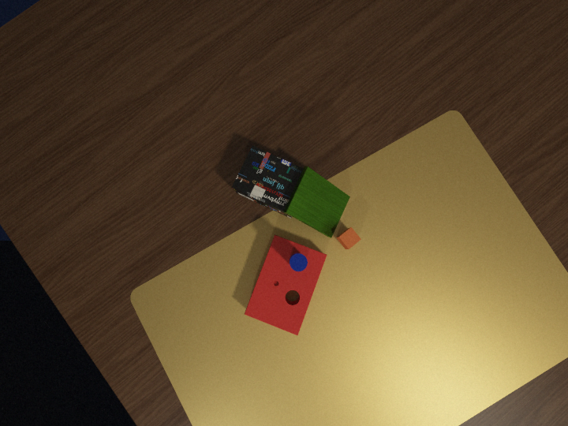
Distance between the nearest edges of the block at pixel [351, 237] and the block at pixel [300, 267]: 2.2 cm
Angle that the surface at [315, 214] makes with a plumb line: 53 degrees
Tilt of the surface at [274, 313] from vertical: 90 degrees
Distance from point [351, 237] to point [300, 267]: 7.5 cm
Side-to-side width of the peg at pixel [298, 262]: 1.7 cm
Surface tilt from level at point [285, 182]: 0 degrees
